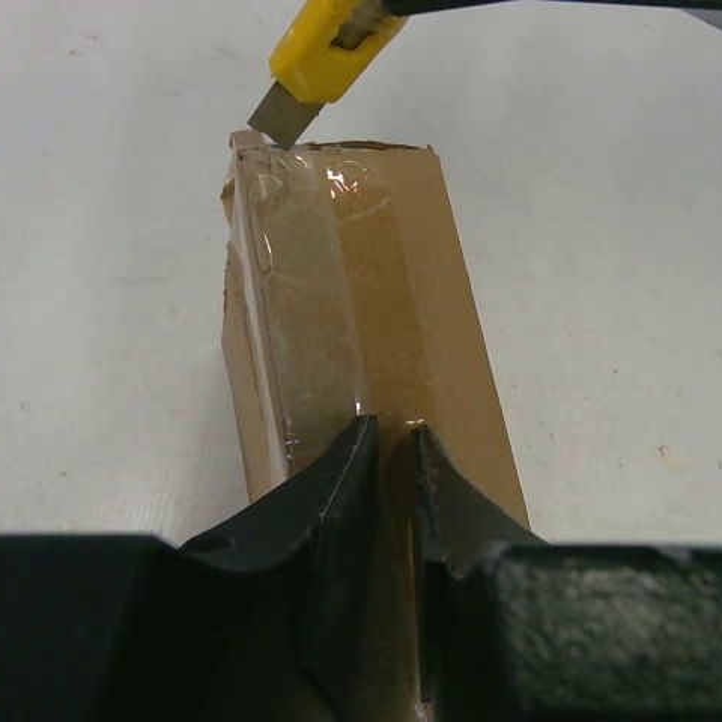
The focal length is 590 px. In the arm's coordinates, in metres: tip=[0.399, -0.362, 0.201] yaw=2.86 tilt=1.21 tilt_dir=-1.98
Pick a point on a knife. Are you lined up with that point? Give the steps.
Knife: at (328, 45)
Going straight down, the gripper lands at: (386, 440)
Gap right in the image: about -0.026 m
Gap up in the image: about 0.080 m
Image right, in the arm's axes = (cos(yaw), sin(yaw)) = (cos(2.86), sin(2.86)) = (-0.961, 0.278)
Image up, in the arm's axes = (-sin(yaw), cos(yaw)) = (-0.278, -0.961)
Move = gap right * image right + gap up * image up = -0.026 * (-0.961, 0.278) + 0.080 * (-0.278, -0.961) = (0.003, -0.084) m
Target = tip + move = (0.399, -0.362) + (0.003, -0.084) = (0.402, -0.446) m
Distance to move = sqrt(0.003^2 + (-0.084)^2) = 0.084 m
Lined up (within 0.02 m)? 0.084 >= 0.02, so no
